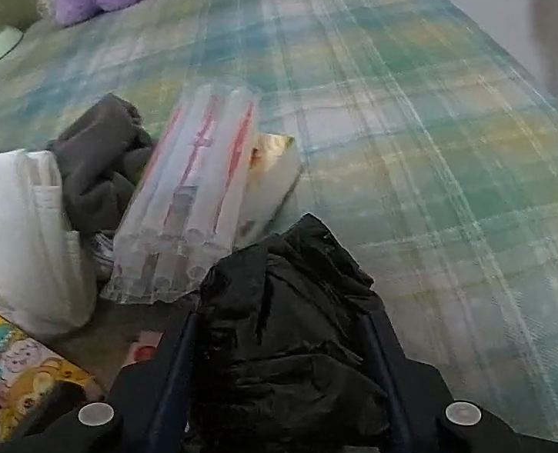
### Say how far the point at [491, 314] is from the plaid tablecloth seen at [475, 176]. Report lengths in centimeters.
7.1 cm

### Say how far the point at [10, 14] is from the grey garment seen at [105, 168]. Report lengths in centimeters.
61.8 cm

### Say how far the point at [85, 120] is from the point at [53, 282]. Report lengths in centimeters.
6.8 cm

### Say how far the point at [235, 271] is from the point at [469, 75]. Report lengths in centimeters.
20.6 cm

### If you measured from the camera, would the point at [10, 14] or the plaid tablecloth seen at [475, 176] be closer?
The plaid tablecloth seen at [475, 176]

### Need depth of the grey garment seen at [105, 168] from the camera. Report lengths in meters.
0.170 m

